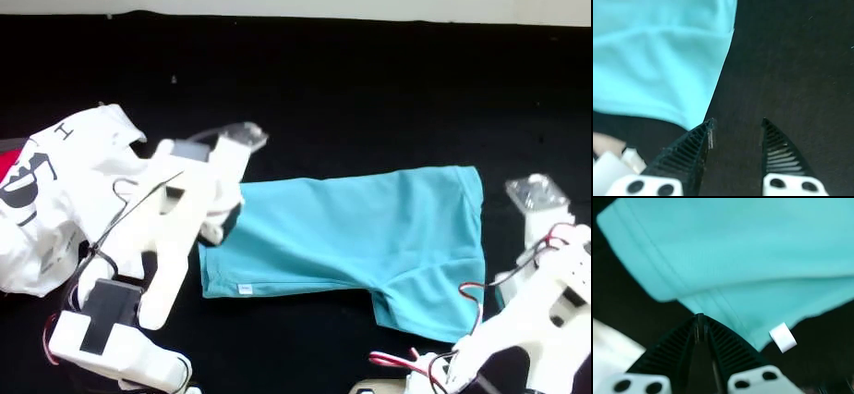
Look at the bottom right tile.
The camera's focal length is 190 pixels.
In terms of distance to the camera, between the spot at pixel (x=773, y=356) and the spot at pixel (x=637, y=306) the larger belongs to the spot at pixel (x=773, y=356).
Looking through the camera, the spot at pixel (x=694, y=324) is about 5 in away.
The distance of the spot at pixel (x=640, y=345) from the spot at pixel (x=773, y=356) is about 5 in.
